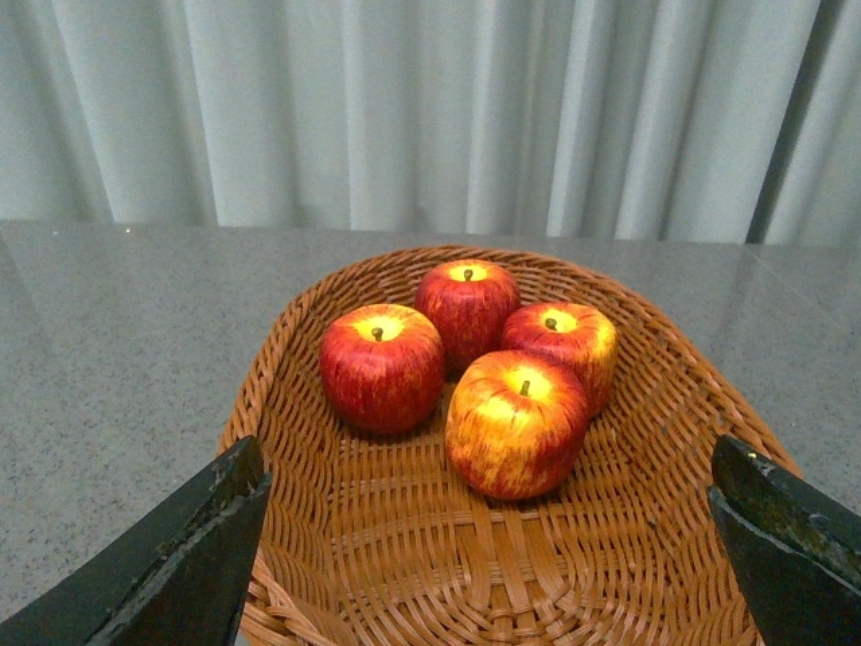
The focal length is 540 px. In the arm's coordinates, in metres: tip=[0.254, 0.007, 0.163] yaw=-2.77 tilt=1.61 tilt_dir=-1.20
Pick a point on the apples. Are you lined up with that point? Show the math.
Apples: pixel (518, 421)
Where the gripper would land if lowered vertically: below the image
Gap right in the image ≈ 0.033 m
Gap up in the image ≈ 0.115 m
Image right, in the arm's axes = (cos(yaw), sin(yaw)) = (cos(-2.77), sin(-2.77)) = (-0.932, -0.363)
Image up, in the arm's axes = (-sin(yaw), cos(yaw)) = (0.363, -0.932)
Move = gap right · image right + gap up · image up = 0.033 · (-0.932, -0.363) + 0.115 · (0.363, -0.932) = (0.011, -0.119) m
Target = tip + move = (0.254, 0.007) + (0.011, -0.119) = (0.265, -0.112) m
Length of the move = √(0.011² + (-0.119)²) = 0.120 m
Lined up (within 0.02 m)? 0.120 ≥ 0.02, so no
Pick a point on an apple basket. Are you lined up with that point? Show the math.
Apple basket: pixel (405, 567)
Where the gripper would land if lowered vertically: below the image
Gap right in the image ≈ -0.017 m
Gap up in the image ≈ 0.082 m
Image right, in the arm's axes = (cos(yaw), sin(yaw)) = (cos(-2.77), sin(-2.77)) = (-0.932, -0.363)
Image up, in the arm's axes = (-sin(yaw), cos(yaw)) = (0.363, -0.932)
Move = gap right · image right + gap up · image up = -0.017 · (-0.932, -0.363) + 0.082 · (0.363, -0.932) = (0.046, -0.070) m
Target = tip + move = (0.254, 0.007) + (0.046, -0.070) = (0.300, -0.063) m
Length of the move = √(0.046² + (-0.070)²) = 0.084 m
Lined up (within 0.02 m)? 0.084 ≥ 0.02, so no
